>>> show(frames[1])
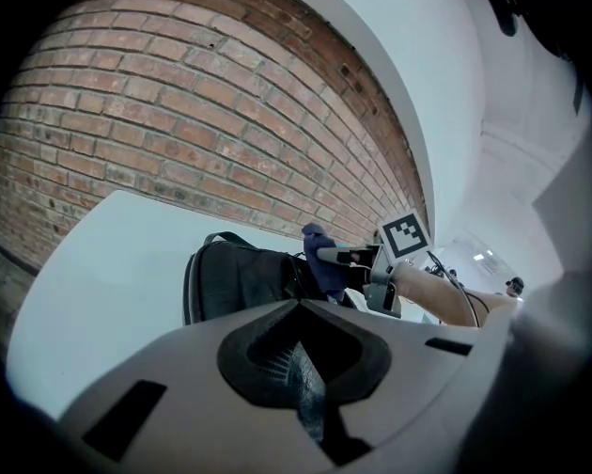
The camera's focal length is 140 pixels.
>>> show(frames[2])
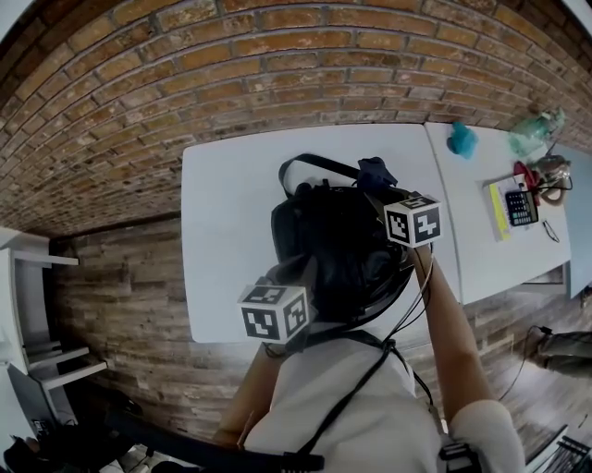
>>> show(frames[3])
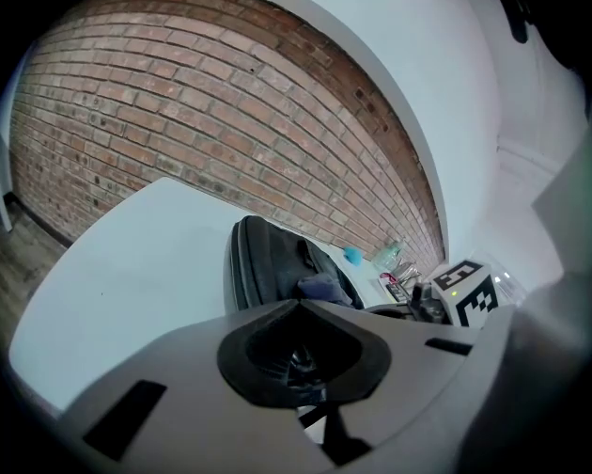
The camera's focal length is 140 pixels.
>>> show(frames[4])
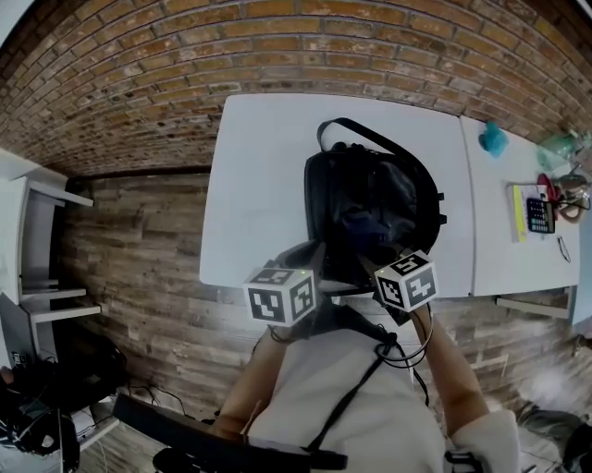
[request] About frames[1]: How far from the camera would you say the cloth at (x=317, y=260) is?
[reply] 0.279 m.
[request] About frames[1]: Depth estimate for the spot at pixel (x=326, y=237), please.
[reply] 0.293 m.
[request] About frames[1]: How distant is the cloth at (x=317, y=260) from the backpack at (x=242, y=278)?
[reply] 0.163 m.
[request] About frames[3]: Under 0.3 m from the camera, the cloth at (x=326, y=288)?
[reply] Yes.
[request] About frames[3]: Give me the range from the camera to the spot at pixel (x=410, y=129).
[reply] 0.417 m.
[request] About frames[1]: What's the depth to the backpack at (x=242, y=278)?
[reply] 0.152 m.
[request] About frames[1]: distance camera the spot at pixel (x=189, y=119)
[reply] 0.239 m.
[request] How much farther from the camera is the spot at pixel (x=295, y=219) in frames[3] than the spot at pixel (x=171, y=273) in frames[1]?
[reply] 0.408 m.
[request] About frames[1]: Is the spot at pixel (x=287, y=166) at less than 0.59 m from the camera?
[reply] Yes.
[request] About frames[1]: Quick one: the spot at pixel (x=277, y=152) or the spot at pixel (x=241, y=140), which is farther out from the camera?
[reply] The spot at pixel (x=277, y=152).
